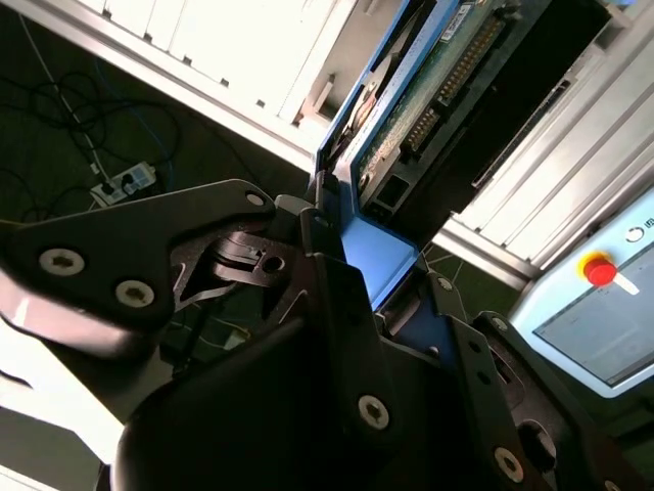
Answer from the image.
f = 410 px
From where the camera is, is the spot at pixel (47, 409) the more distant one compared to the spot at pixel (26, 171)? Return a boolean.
False
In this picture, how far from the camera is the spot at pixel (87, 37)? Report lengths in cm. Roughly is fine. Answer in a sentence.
The spot at pixel (87, 37) lies at roughly 38 centimeters from the camera.
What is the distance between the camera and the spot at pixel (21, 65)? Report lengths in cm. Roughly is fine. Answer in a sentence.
The depth of the spot at pixel (21, 65) is 118 centimeters.
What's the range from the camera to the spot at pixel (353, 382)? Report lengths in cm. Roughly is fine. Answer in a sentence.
The range from the camera to the spot at pixel (353, 382) is 7 centimeters.
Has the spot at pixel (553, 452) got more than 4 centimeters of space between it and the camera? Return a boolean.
True
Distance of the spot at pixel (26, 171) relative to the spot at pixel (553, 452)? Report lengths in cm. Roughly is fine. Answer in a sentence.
The actual distance between the spot at pixel (553, 452) and the spot at pixel (26, 171) is close to 166 centimeters.
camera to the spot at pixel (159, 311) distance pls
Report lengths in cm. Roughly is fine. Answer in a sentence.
From the lens, the spot at pixel (159, 311) is about 7 centimeters away.
